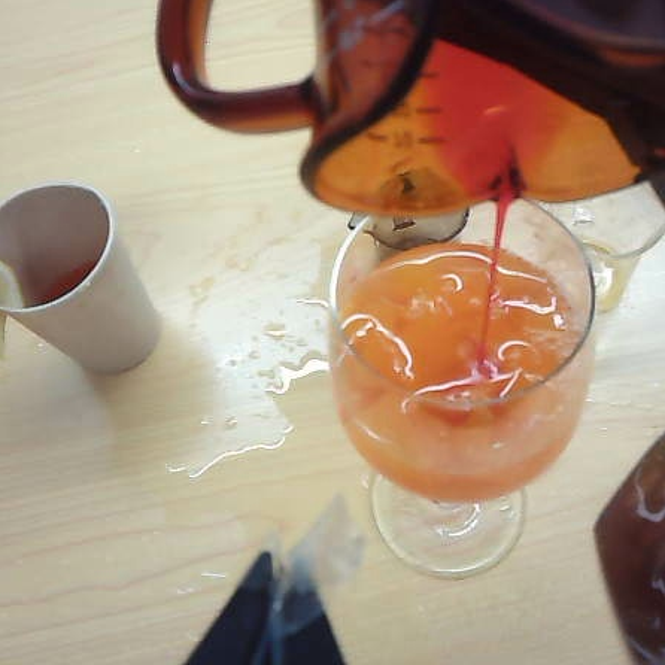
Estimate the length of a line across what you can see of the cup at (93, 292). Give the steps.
True span ≈ 11.0 cm
Opposite edges: (1, 204), (153, 350)
Apparent span = sqrt((153 - 1)^2 + (350 - 204)^2) = 211 px
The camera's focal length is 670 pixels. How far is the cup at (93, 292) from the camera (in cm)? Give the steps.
Distance = focal length * true span / apparent span = 670 * 11.0 / 211 = 34.9 cm
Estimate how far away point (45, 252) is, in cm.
37.2
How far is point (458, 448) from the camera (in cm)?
17.9
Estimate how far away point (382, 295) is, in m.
0.20
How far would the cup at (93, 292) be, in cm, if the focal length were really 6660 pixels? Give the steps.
Distance = focal length * true span / apparent span = 6660 * 11.0 / 211 = 347.2 cm
